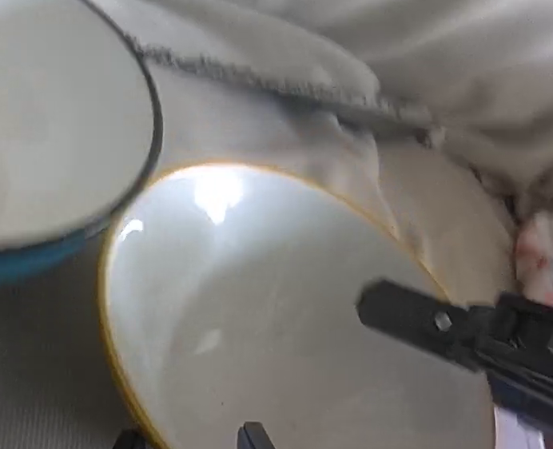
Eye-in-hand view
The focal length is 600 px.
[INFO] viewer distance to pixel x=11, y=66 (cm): 20.5
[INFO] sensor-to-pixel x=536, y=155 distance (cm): 62.2
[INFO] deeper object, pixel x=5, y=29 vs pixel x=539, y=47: pixel x=539, y=47
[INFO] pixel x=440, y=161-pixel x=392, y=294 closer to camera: pixel x=392, y=294
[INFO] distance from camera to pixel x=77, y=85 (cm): 20.5
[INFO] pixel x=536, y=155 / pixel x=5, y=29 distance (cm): 57.3
